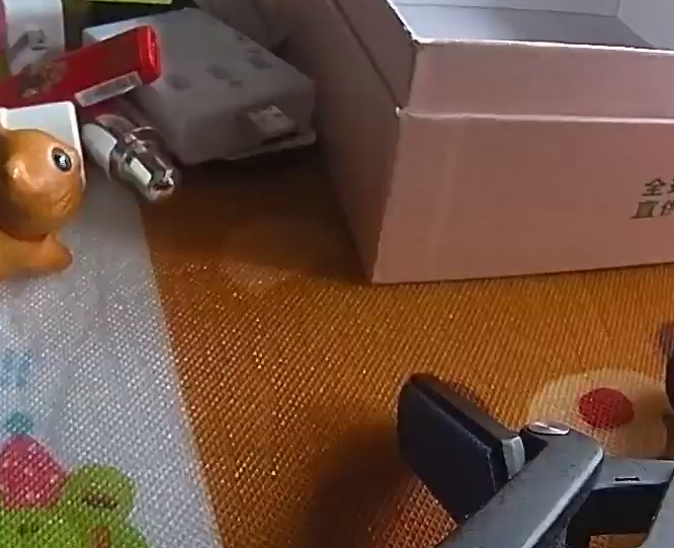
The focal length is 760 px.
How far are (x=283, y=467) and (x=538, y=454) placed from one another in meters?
0.07

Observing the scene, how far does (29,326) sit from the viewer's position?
0.563 ft

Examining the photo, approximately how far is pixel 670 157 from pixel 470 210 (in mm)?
60

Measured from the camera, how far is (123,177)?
8.13 inches

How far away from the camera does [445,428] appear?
0.411 ft

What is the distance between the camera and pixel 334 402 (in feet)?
0.55

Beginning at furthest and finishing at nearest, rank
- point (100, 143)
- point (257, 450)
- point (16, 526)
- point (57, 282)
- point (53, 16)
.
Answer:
point (53, 16)
point (100, 143)
point (57, 282)
point (257, 450)
point (16, 526)

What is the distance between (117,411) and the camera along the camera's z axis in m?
0.16

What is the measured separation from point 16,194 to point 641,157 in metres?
0.16

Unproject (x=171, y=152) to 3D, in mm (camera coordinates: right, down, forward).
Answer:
(-47, -35, 213)

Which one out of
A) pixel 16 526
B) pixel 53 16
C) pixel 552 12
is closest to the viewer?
pixel 16 526

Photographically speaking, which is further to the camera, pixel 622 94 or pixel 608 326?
pixel 608 326

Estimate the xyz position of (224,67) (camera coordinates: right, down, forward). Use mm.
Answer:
(-35, -65, 230)

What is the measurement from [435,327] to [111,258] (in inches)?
3.39

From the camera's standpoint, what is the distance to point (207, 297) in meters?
0.19

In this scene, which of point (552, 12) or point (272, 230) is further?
point (552, 12)

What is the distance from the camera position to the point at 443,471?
12.6 cm

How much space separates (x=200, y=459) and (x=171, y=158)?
0.319 ft

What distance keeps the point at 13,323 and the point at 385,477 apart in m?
0.10

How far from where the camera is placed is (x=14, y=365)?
0.16m

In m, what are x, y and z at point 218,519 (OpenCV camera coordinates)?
(-0.022, 0.048, 0.142)

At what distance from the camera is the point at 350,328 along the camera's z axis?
186mm
